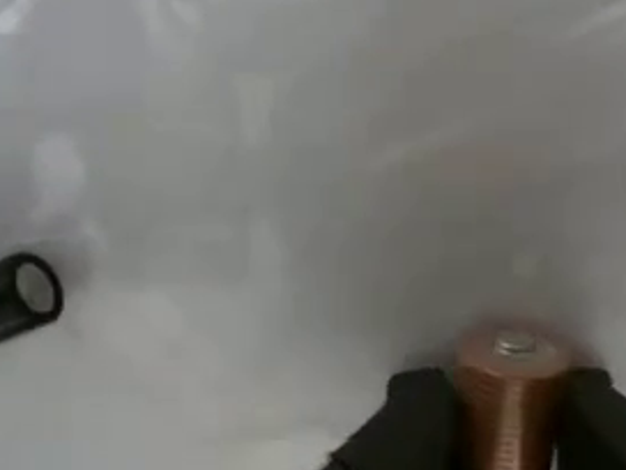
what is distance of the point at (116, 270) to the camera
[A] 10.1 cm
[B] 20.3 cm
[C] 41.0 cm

[A] 10.1 cm

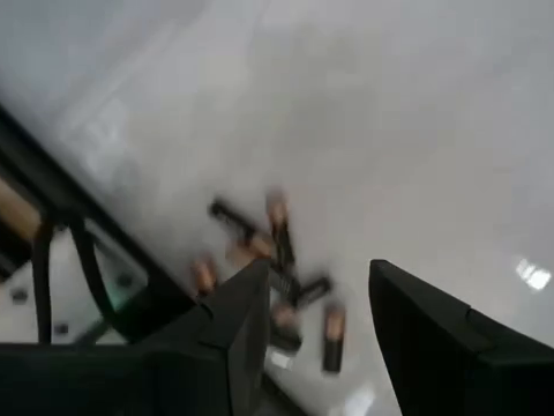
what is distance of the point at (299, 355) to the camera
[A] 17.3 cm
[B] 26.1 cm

[B] 26.1 cm

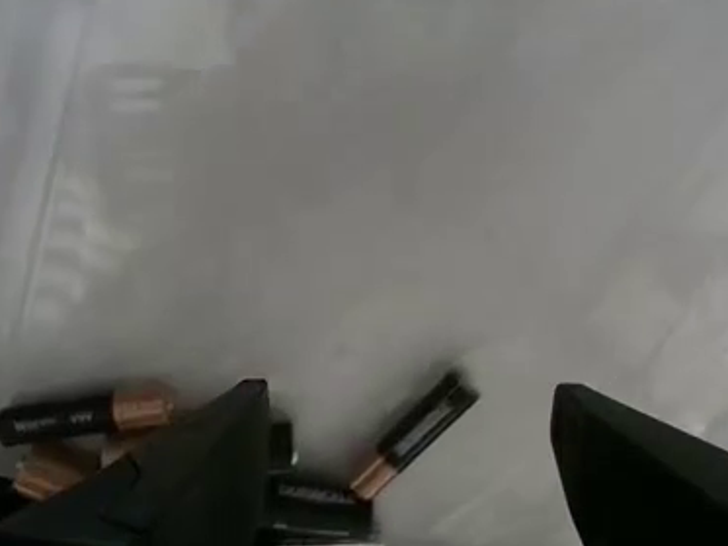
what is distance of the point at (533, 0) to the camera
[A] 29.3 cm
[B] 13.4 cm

[B] 13.4 cm

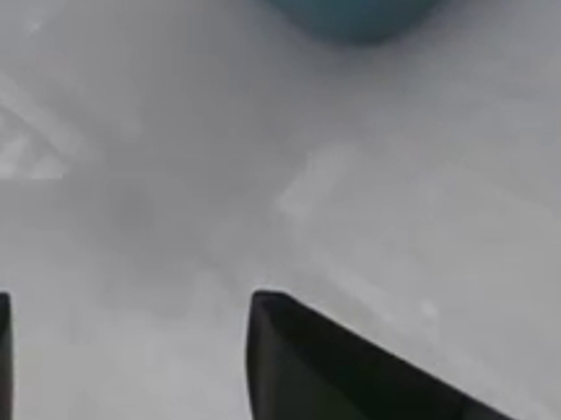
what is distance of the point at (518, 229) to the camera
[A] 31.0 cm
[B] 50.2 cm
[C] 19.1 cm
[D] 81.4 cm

[A] 31.0 cm

